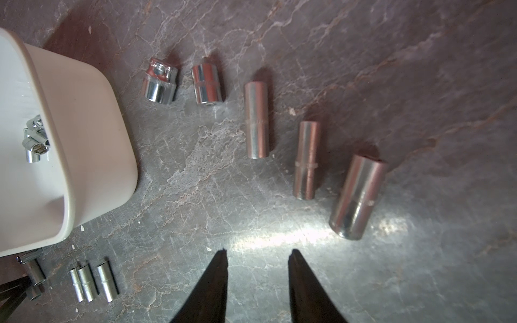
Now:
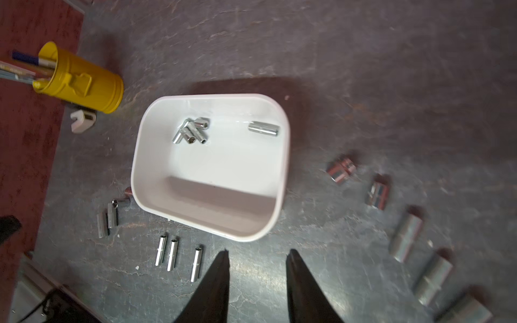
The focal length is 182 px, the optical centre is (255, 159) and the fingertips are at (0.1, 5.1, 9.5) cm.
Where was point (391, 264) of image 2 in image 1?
[264, 168]
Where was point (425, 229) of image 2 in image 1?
[278, 95]
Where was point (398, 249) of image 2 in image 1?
[251, 142]
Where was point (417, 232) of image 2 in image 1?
[264, 105]
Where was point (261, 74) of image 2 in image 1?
[58, 19]
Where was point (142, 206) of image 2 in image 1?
out of view
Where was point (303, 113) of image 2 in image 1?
[110, 37]
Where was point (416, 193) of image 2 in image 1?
[251, 52]
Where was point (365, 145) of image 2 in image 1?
[179, 29]
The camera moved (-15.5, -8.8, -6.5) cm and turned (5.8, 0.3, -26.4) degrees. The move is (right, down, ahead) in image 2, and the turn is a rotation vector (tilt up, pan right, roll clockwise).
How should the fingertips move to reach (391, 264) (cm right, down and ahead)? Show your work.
Match in image 1: (264, 168)
Lens distortion: small
Corrected for the turn = (264, 168) rotated by (-5.8, -0.3, 26.4) degrees = (254, 189)
Parallax in x = 254 - 391 = -137 px
Pixels from centre = 254 - 255 = -1 px
Depth = (focal length * move right - pixels from centre * move ahead) / parallax = (182 * (-15.5) - (-1) * (-6.5)) / (-137) = (-2821 - 6.5) / (-137) = -2827.5 / (-137) = 20.6 cm
Right of the camera ≈ 15.5 cm
Down from the camera ≈ 11.2 cm
Offset = (right, down, depth) - fingertips = (15.5, 11.2, 20.6) - (0.1, 5.1, 9.5) = (15.4, 6.1, 11.1) cm
Would closing now pinch that exact spot? no
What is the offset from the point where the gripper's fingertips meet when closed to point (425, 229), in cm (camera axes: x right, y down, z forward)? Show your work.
Match in image 1: (278, 95)
Lens distortion: small
Corrected for the turn = (278, 95) rotated by (-5.8, -0.3, 26.4) degrees = (298, 131)
Parallax in x = 298 - 425 = -127 px
Pixels from centre = 298 - 255 = 43 px
Depth = (focal length * move right - pixels from centre * move ahead) / parallax = (182 * (-15.5) - 43 * (-6.5)) / (-127) = (-2821 - (-279.5)) / (-127) = -2541.5 / (-127) = 20.0 cm
Right of the camera ≈ 18.8 cm
Down from the camera ≈ 7.2 cm
Offset = (right, down, depth) - fingertips = (18.8, 7.2, 20.0) - (0.1, 5.1, 9.5) = (18.7, 2.1, 10.5) cm
Would closing now pinch that exact spot? no
